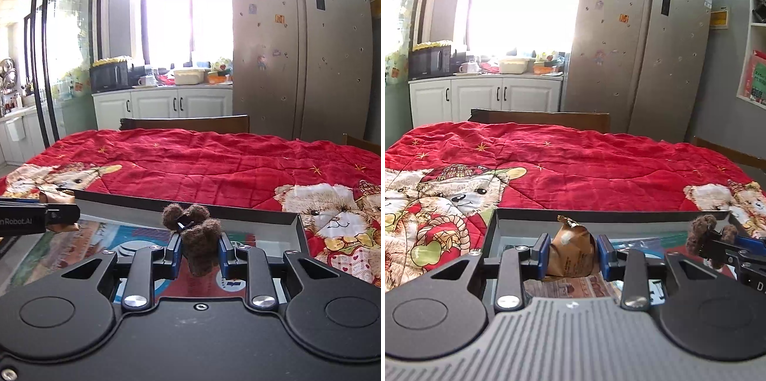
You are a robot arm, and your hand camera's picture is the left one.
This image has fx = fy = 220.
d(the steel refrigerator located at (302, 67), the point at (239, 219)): 1.224 m
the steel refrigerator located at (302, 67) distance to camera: 1.001 m
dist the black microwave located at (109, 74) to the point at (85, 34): 0.650 m
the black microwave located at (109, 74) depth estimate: 1.722 m
